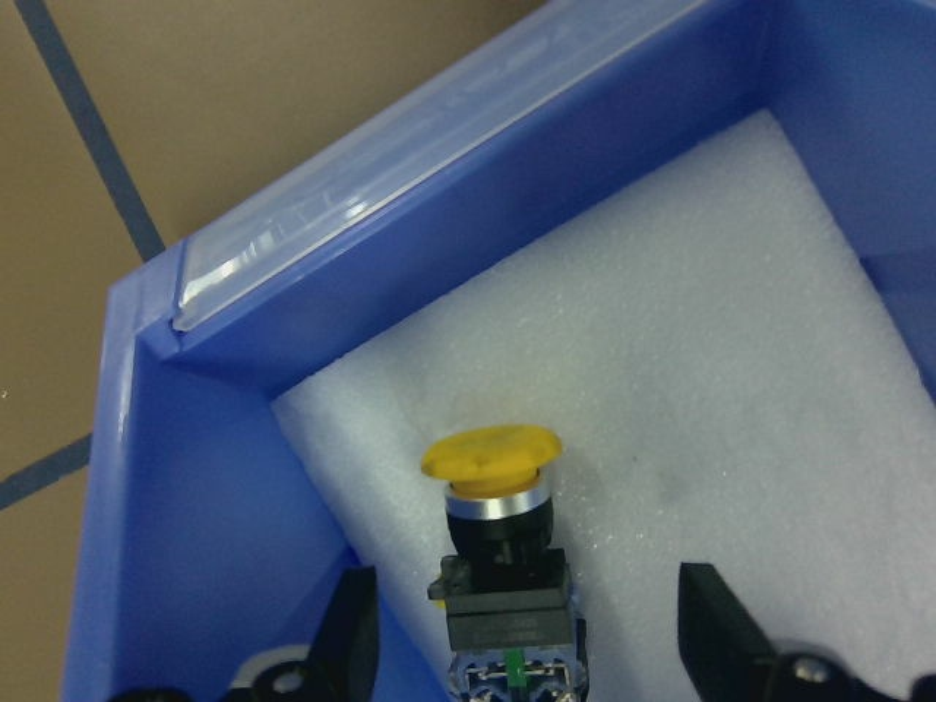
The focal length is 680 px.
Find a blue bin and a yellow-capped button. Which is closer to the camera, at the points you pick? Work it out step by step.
Blue bin: at (215, 555), depth ≈ 15.3 cm
Yellow-capped button: at (492, 461), depth ≈ 17.8 cm
Depths: 15.3 < 17.8
Closer to the camera: blue bin
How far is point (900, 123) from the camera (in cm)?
15.2
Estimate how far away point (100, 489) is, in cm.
14.0
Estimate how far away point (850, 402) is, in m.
0.191
